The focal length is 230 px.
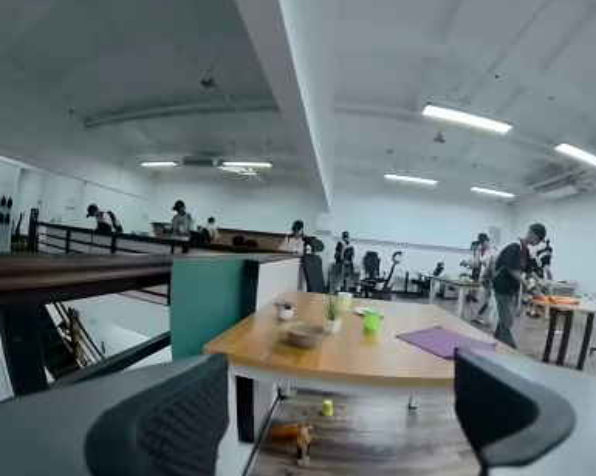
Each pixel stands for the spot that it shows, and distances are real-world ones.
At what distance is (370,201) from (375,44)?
3562 mm

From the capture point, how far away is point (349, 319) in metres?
0.967

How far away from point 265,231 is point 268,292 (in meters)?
4.681

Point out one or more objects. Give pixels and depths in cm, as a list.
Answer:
- towel (445, 342): 68.6 cm

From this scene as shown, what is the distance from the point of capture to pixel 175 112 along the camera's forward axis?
4.075 m

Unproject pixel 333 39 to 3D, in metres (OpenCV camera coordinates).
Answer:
(0.332, -2.459, 2.354)

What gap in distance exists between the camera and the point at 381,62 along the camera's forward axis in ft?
8.390

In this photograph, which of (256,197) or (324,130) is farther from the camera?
(256,197)

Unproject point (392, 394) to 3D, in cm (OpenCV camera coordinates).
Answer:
(22.2, 40.0, 48.6)

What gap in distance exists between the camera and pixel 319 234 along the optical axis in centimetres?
562.0

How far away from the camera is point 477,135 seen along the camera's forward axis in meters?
3.287

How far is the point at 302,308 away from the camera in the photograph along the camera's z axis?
109.5 cm

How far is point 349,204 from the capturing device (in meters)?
5.508

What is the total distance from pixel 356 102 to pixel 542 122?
334.7cm

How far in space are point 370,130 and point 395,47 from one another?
6.416ft

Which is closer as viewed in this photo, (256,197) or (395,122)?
(395,122)

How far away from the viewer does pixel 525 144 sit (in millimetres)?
2912

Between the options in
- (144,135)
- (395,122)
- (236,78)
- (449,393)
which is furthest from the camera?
(144,135)
